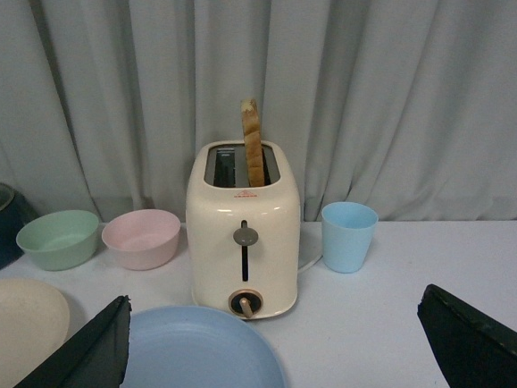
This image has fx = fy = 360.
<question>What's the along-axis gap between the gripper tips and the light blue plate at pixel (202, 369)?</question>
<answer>Roughly 16.9 cm</answer>
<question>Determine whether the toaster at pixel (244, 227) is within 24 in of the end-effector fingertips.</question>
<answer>Yes</answer>
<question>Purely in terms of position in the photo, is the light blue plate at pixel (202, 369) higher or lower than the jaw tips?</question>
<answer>Lower</answer>
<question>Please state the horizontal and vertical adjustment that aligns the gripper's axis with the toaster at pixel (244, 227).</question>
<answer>0.4 cm to the right and 11.8 cm down</answer>
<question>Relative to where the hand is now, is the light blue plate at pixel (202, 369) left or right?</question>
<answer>Left</answer>
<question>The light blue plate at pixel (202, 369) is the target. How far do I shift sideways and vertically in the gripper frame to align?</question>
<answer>4.0 cm to the left and 25.8 cm down</answer>
